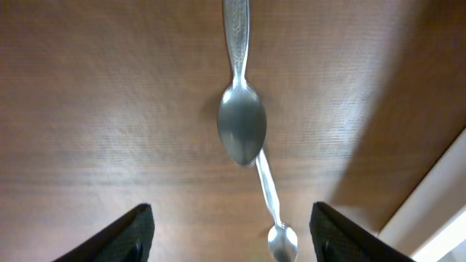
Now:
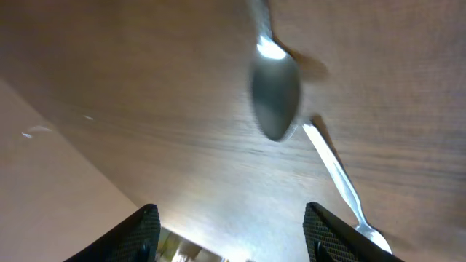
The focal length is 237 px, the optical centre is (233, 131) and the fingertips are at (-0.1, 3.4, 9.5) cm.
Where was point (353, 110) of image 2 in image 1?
[291, 134]
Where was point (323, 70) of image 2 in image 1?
[278, 108]
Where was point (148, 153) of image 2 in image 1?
out of view
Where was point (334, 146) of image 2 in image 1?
[271, 164]
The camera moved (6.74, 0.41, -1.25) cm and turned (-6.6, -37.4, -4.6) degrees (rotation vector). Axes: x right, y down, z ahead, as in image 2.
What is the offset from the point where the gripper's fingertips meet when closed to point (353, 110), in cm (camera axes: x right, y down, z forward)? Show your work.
Match in image 1: (291, 134)
Lens distortion: small
Corrected for the turn = (291, 134) rotated by (6.6, 37.4, 4.6) degrees = (529, 116)
Parallax in x = 529 - 353 = 176 px
Pixels from centre = 529 - 233 = 296 px
Depth = (focal length · move right - pixels from centre · move ahead) / parallax = (237 · 6.74 - 296 · (-1.25)) / 176 = (1597.38 - (-370)) / 176 = 1967.38 / 176 = 11.2 cm
Right of the camera = (x - centre x) · depth / focal length = (353 - 233) · 11.2 / 237 = 5.7 cm
Down from the camera = (y - centre y) · depth / focal length = (110 - 131) · 11.2 / 237 = -1.0 cm
From the fingertips = (right, down, depth) - fingertips = (5.7, -1.0, 11.2) - (-0.1, 3.4, 9.5) = (5.8, -4.4, 1.7) cm
Would closing now pinch that exact spot? no
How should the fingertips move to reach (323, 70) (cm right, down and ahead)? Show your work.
Match in image 1: (278, 108)
Lens distortion: small
Corrected for the turn = (278, 108) rotated by (6.6, 37.4, 4.6) degrees = (507, 75)
Parallax in x = 507 - 323 = 184 px
Pixels from centre = 507 - 233 = 274 px
Depth = (focal length · move right - pixels from centre · move ahead) / parallax = (237 · 6.74 - 274 · (-1.25)) / 184 = (1597.38 - (-342.5)) / 184 = 1939.88 / 184 = 10.5 cm
Right of the camera = (x - centre x) · depth / focal length = (323 - 233) · 10.5 / 237 = 4.0 cm
Down from the camera = (y - centre y) · depth / focal length = (70 - 131) · 10.5 / 237 = -2.7 cm
From the fingertips = (right, down, depth) - fingertips = (4.0, -2.7, 10.5) - (-0.1, 3.4, 9.5) = (4.1, -6.1, 1.0) cm
Would closing now pinch that exact spot? no
